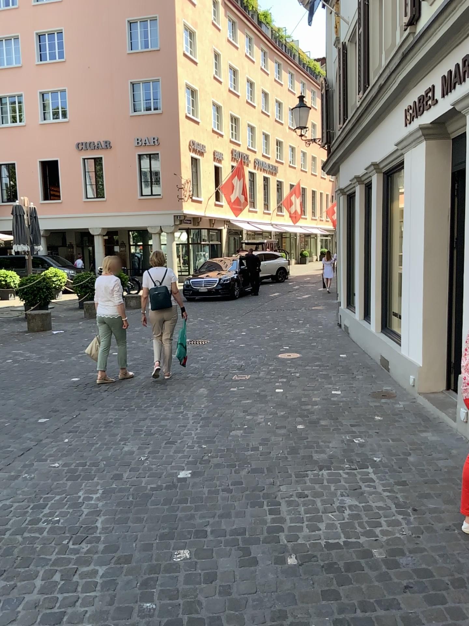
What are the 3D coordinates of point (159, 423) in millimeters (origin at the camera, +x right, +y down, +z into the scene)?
(-719, 1048, 4891)

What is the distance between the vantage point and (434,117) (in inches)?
177

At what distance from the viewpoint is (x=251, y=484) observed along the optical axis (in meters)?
3.52

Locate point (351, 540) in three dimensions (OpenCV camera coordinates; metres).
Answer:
(0.62, 1.22, 2.79)

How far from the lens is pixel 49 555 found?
2.80 m

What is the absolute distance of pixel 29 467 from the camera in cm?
400

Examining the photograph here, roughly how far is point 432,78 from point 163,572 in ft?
15.0

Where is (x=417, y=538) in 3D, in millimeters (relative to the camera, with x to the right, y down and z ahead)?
(971, 1207, 2779)

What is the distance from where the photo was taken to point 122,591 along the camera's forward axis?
2.48 m

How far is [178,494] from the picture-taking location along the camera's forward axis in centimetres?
344

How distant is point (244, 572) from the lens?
257cm

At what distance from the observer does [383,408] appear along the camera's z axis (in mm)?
4945

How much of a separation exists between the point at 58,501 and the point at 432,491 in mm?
2409

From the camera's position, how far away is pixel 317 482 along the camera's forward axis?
138 inches
